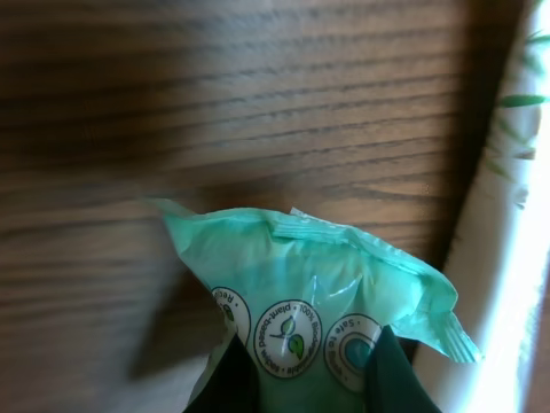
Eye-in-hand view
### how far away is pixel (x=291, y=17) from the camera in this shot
Somewhere near 11.1 cm.

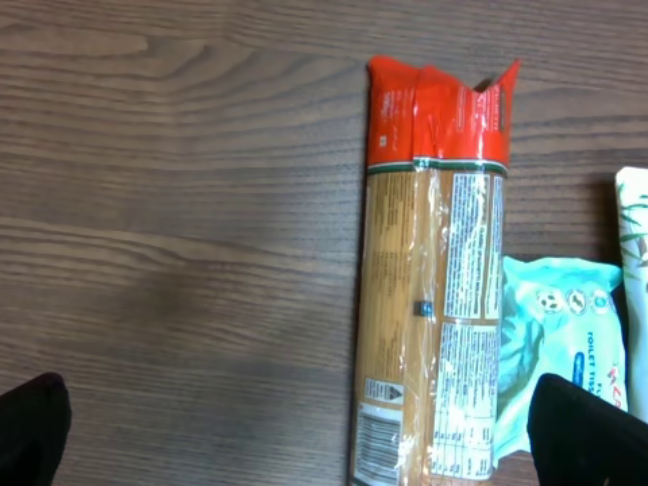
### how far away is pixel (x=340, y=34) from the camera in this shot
Somewhere near 27.7 cm.

